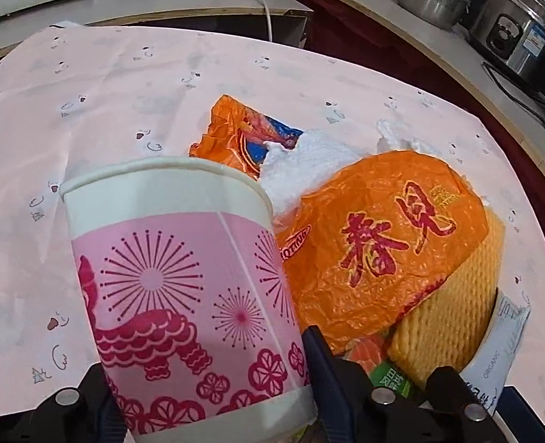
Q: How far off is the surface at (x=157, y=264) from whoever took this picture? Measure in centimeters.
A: 8.1 cm.
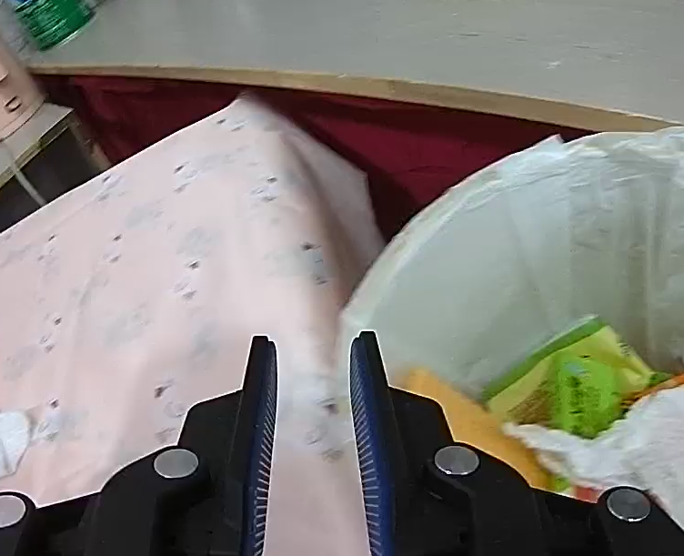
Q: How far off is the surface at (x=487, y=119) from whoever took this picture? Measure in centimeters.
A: 37.3 cm.
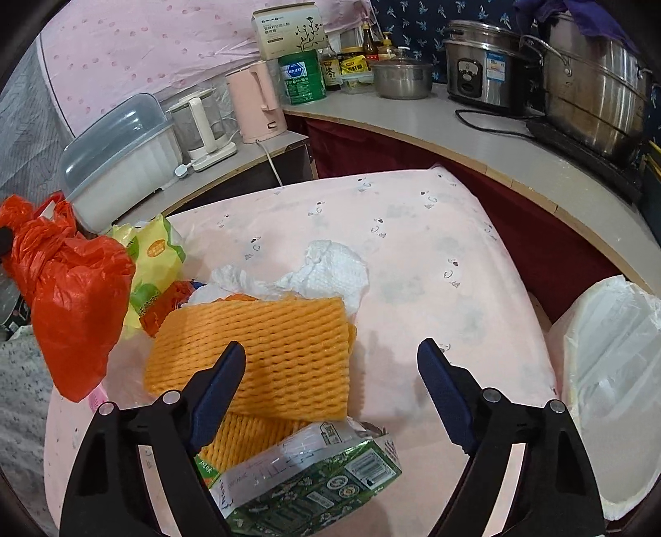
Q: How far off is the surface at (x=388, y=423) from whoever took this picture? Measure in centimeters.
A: 15.4 cm.
